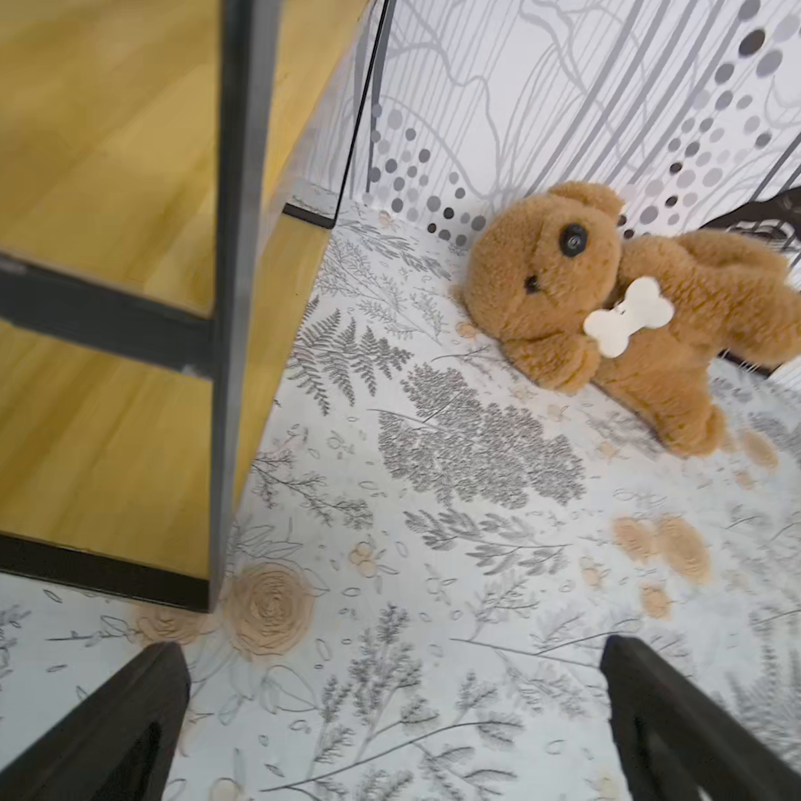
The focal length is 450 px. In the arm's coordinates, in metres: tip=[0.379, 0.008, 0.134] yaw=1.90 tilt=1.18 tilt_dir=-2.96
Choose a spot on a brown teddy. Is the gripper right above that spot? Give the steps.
Brown teddy: at (626, 305)
Where the gripper would land: (286, 726)
Gap right in the image ≈ 0.196 m
Gap up in the image ≈ 0.233 m
Image right, in the arm's axes = (cos(yaw), sin(yaw)) = (cos(1.90), sin(1.90)) = (-0.323, 0.946)
Image up, in the arm's axes = (-sin(yaw), cos(yaw)) = (-0.946, -0.323)
Move = gap right × image right + gap up × image up = 0.196 × (-0.323, 0.946) + 0.233 × (-0.946, -0.323) = (-0.284, 0.110) m
New position = tip + move = (0.379, 0.008) + (-0.284, 0.110) = (0.095, 0.118) m
Distance to move = √((-0.284)² + 0.110²) = 0.305 m
Lined up (within 0.02 m)? 0.305 ≥ 0.02, so no
